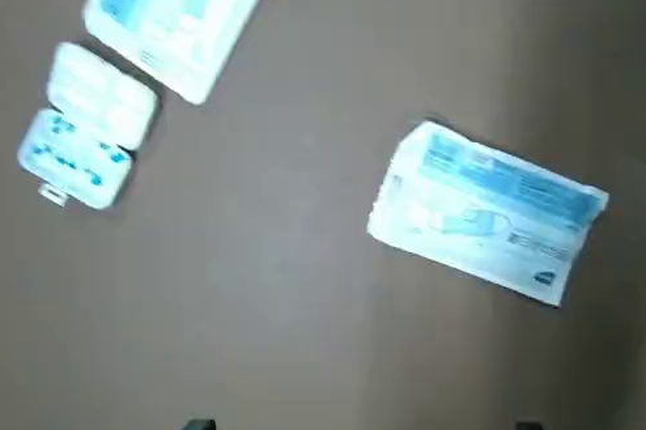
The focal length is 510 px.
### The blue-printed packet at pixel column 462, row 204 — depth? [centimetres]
57.0 cm or so.

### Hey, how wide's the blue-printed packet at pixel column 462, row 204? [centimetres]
The blue-printed packet at pixel column 462, row 204: about 13.9 cm.

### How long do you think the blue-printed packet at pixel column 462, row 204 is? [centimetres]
It comes to about 23.9 cm.

